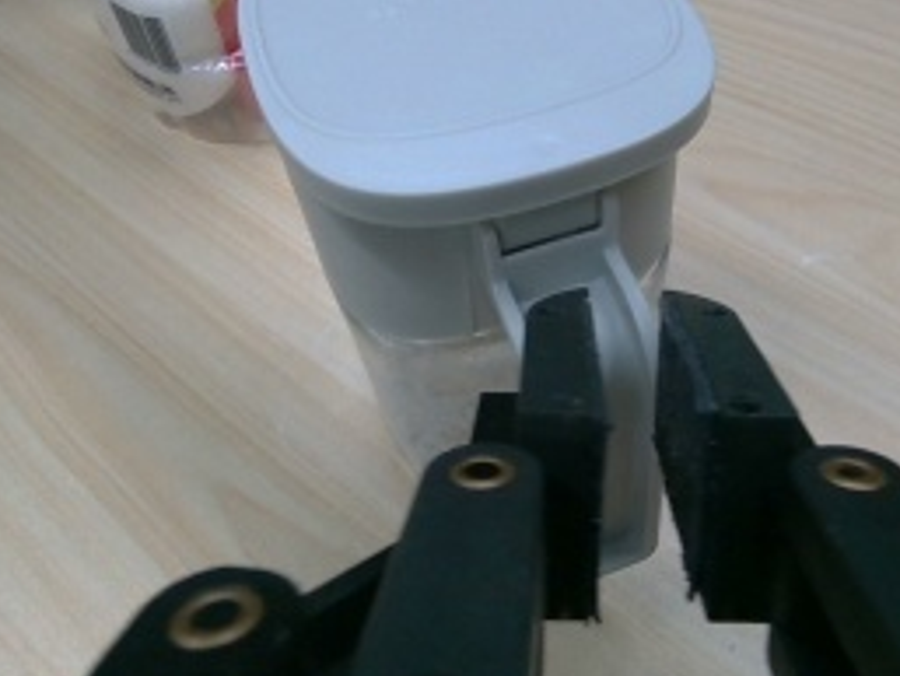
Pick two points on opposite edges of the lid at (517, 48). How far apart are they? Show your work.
True span ≈ 7.0 cm
Opposite edges: (261, 99), (691, 14)
Span in the image = √((691 − 261)² + (99 − 14)²) = 438 px
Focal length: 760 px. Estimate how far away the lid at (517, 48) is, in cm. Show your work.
Depth = focal length × true span ÷ span in the image = 760 × 7.0 ÷ 438 = 12.1 cm
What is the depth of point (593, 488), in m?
0.08
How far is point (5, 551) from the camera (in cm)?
19.1
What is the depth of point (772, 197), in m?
0.26
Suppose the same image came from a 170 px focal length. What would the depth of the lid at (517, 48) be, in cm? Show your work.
Depth = focal length × true span ÷ span in the image = 170 × 7.0 ÷ 438 = 2.7 cm
